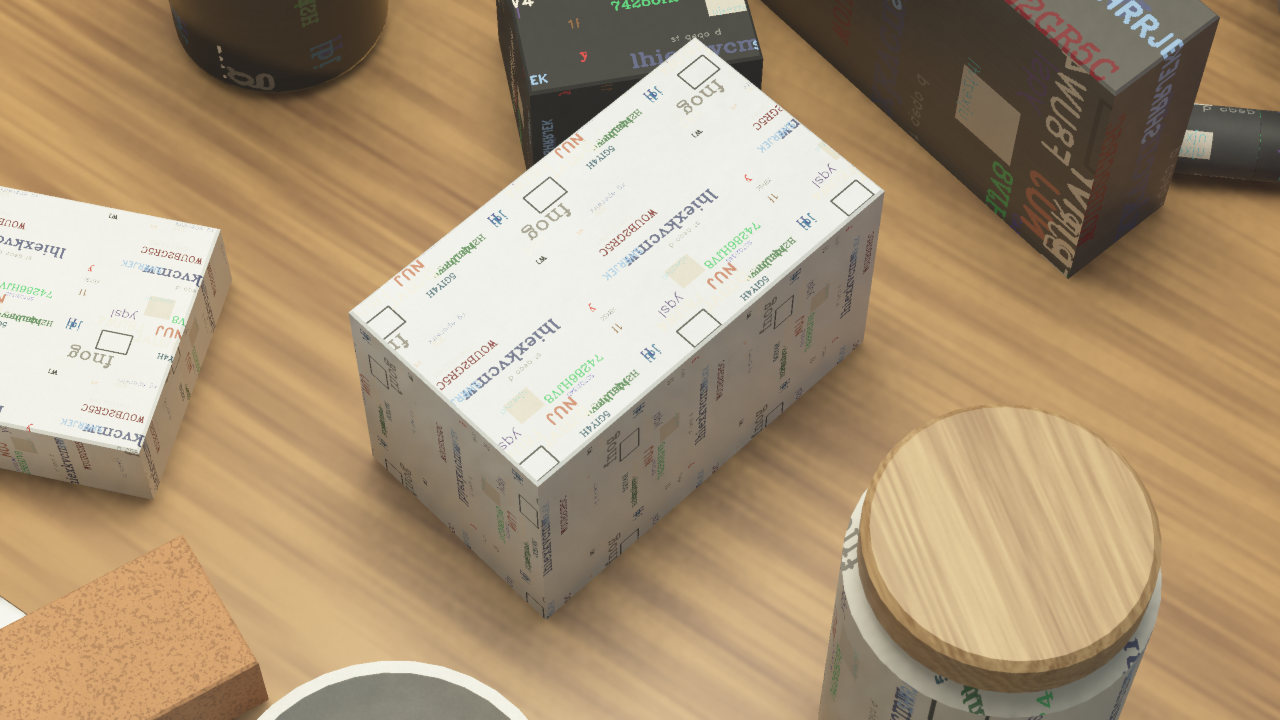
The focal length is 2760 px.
the spot at (532, 561)–the box @ (617, 323) distance: 69 mm
deeper of the spot at (389, 231) and the jar @ (994, 575): the spot at (389, 231)
measured depth of the spot at (147, 421): 748 mm
the box @ (617, 323) depth: 705 mm
distance from the jar @ (994, 575) to the battery @ (1231, 143): 238 mm
range to the spot at (779, 64): 844 mm
the battery @ (1231, 143) camera depth: 807 mm
Distance (the spot at (147, 421), the spot at (515, 435)): 119 mm
